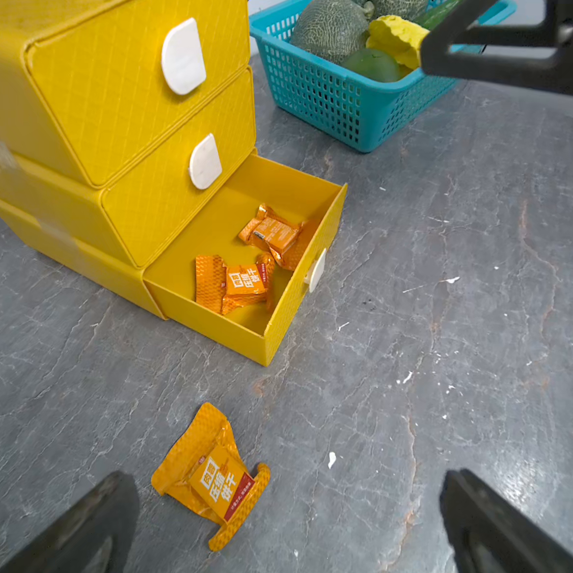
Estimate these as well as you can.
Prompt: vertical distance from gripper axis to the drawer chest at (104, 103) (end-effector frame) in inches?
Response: up 3.8 inches

